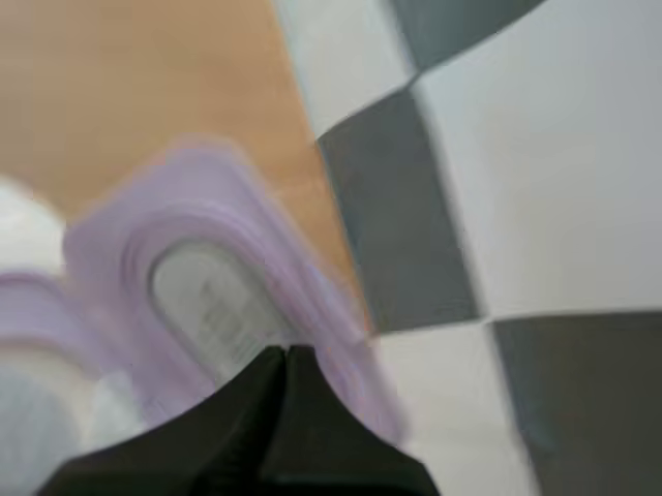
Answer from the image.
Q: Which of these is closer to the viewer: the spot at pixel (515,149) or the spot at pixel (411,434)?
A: The spot at pixel (515,149).
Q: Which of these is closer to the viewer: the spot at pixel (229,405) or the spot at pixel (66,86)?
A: The spot at pixel (229,405).
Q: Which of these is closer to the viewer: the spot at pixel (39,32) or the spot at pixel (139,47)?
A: The spot at pixel (39,32).
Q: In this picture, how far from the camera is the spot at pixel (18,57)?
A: 0.175 metres.
